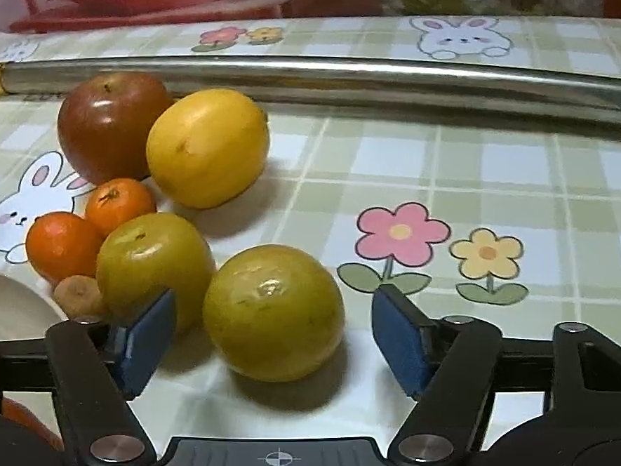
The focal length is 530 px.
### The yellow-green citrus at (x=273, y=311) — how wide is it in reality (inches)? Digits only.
1.8

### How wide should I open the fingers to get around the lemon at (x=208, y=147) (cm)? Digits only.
6.1

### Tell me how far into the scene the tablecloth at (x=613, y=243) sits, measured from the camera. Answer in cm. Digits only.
19.1

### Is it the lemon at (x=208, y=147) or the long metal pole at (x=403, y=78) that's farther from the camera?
long metal pole

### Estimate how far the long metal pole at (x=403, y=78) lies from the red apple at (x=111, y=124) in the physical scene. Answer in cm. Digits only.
16.1

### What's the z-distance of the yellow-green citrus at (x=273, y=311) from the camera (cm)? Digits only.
16.0

